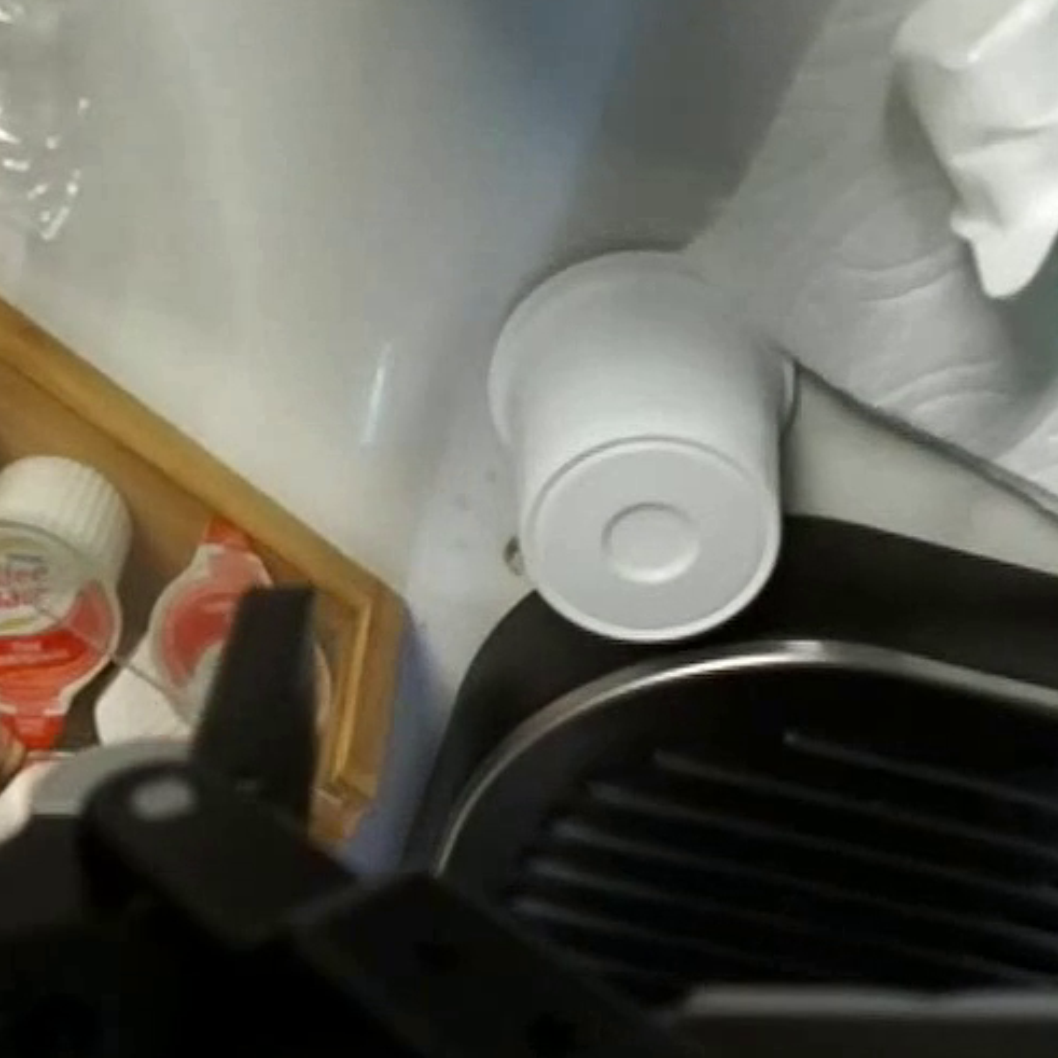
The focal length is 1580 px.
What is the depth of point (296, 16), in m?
0.23
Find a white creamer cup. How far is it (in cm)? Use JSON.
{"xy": [634, 382], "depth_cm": 22.4}
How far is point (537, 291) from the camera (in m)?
0.25
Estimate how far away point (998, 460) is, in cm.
26.0
